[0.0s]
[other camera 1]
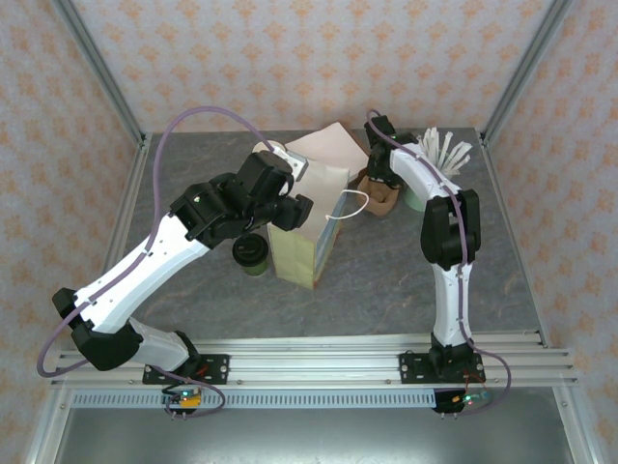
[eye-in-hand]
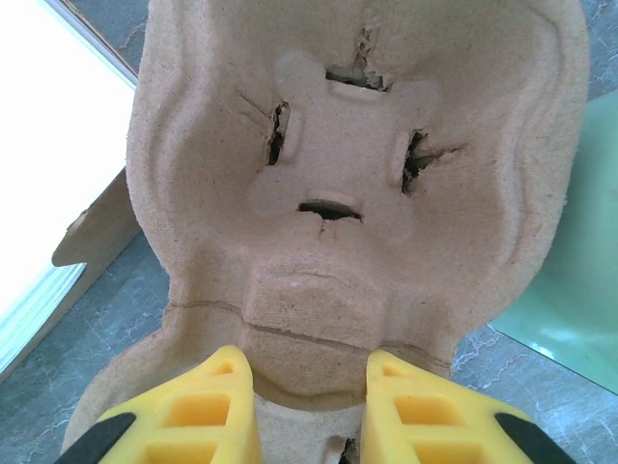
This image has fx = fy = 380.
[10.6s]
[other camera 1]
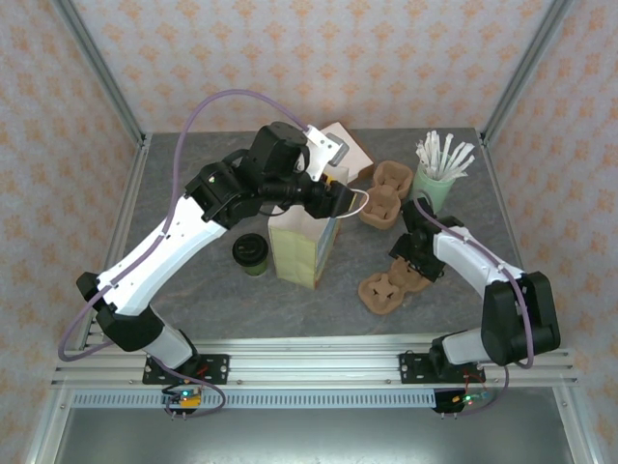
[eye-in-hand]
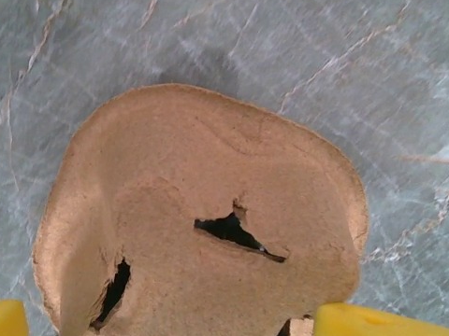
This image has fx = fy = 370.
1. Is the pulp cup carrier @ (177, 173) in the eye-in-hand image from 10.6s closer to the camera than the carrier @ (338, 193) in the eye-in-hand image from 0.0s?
yes
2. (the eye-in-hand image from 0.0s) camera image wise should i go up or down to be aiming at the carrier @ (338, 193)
up
